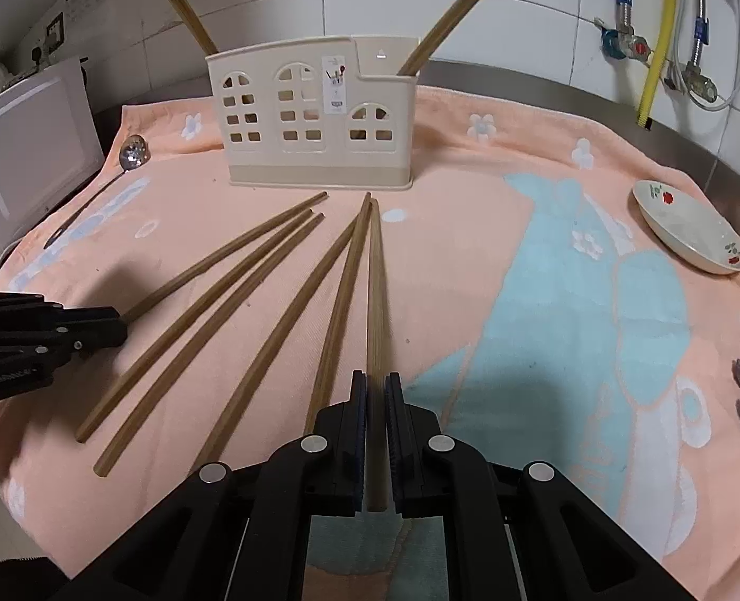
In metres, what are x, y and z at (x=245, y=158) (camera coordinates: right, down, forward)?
(-0.122, -0.139, 0.282)

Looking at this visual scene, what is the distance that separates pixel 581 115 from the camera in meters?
0.305

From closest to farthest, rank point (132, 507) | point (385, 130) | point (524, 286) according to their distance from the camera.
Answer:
point (132, 507)
point (524, 286)
point (385, 130)

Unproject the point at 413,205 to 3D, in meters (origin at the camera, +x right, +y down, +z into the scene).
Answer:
(0.037, -0.080, 0.267)

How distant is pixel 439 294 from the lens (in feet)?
0.632

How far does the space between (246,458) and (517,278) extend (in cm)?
19.2

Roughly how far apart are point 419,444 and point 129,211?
1.260 feet

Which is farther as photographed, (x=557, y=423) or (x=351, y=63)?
(x=351, y=63)

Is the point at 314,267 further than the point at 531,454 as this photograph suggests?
Yes

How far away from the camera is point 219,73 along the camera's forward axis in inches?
8.59

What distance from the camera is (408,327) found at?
0.577 feet

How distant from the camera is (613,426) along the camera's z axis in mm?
125

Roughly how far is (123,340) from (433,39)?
0.970 ft

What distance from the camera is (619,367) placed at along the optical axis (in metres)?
0.150

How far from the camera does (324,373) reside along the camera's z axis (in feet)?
0.498

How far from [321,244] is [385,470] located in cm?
16.1

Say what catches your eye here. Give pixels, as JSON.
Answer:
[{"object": "floral dish", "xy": [690, 228]}]

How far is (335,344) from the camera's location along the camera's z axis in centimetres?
16.5
